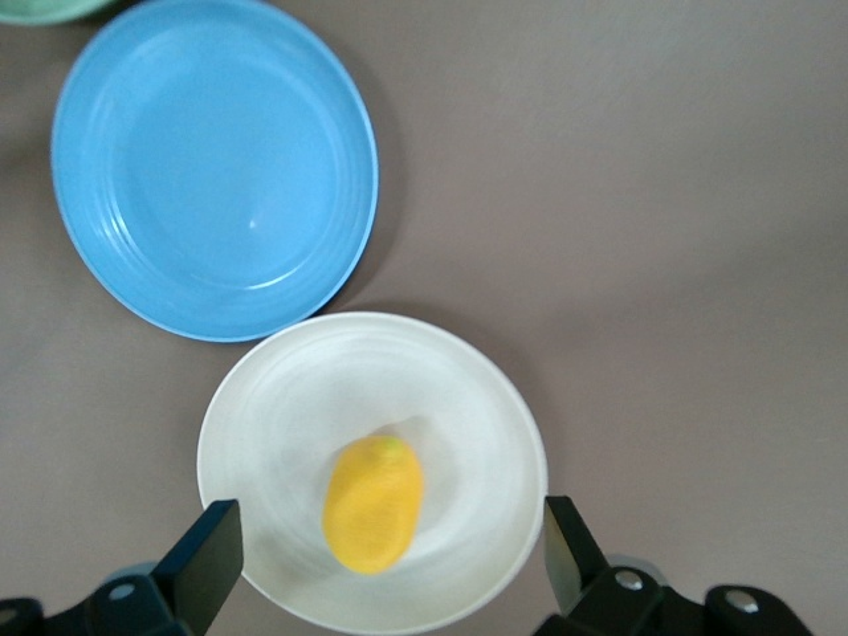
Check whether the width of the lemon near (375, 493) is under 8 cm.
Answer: Yes.
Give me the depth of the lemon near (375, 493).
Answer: Looks like 29.7 cm.
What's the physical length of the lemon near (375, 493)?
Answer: Roughly 7.9 cm.
